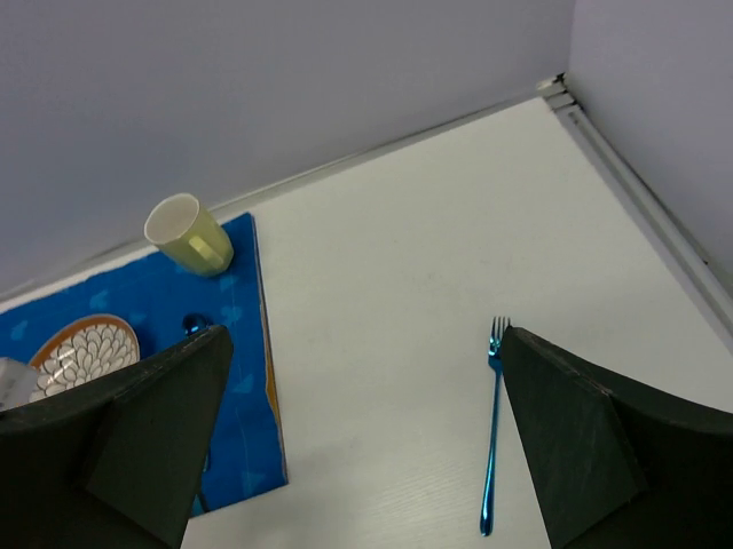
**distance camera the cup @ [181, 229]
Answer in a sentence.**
From the lens, the cup @ [181, 229] is about 61.5cm away.

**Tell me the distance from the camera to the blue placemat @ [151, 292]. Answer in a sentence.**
The z-distance from the camera to the blue placemat @ [151, 292] is 68.9cm.

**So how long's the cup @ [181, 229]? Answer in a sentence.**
Lengthwise, the cup @ [181, 229] comes in at around 12.4cm.

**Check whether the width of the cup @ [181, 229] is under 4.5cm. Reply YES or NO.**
NO.

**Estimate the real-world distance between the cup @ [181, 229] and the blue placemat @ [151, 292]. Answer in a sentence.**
distance from the cup @ [181, 229] to the blue placemat @ [151, 292] is roughly 13.9cm

